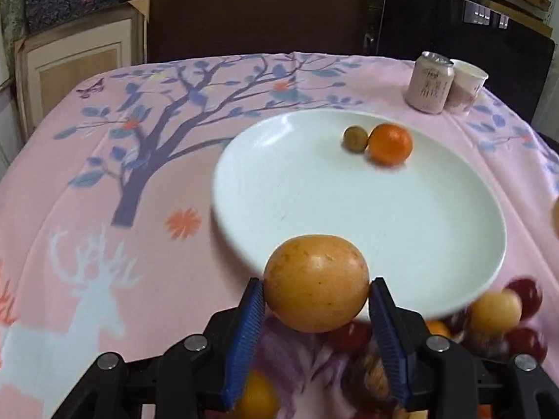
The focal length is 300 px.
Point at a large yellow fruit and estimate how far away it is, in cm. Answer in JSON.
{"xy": [315, 279], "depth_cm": 10.8}
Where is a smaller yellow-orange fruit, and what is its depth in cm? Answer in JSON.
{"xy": [496, 313], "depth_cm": 17.8}
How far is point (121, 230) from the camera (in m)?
0.23
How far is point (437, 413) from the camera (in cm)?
5.0
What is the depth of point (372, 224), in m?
0.26
